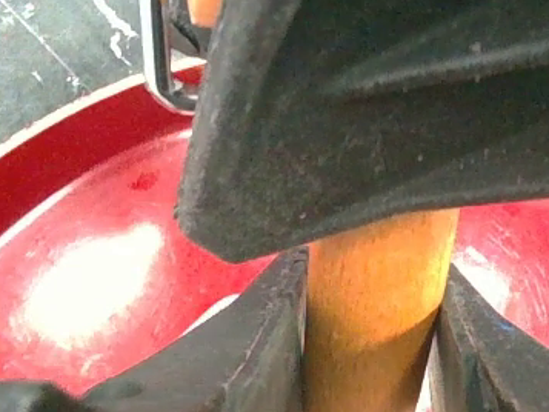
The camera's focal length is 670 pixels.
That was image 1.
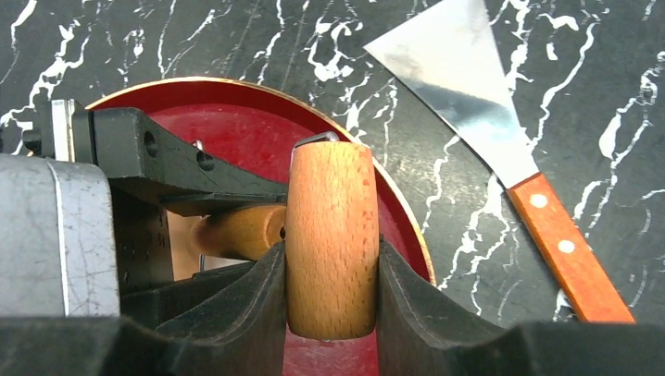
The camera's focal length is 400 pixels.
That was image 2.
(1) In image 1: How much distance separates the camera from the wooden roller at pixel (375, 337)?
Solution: About 112 mm from the camera.
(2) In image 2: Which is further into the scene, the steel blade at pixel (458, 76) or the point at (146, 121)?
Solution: Looks like the steel blade at pixel (458, 76).
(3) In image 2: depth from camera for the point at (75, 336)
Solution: Approximately 33 mm.
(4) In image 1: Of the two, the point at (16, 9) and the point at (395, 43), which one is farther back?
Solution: That would be the point at (16, 9).
